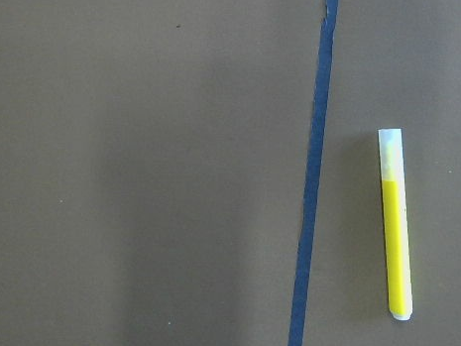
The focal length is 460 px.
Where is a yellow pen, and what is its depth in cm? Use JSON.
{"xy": [396, 222], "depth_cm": 32.2}
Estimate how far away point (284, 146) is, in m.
0.333
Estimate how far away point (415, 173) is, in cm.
32.7
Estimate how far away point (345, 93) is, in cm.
33.0
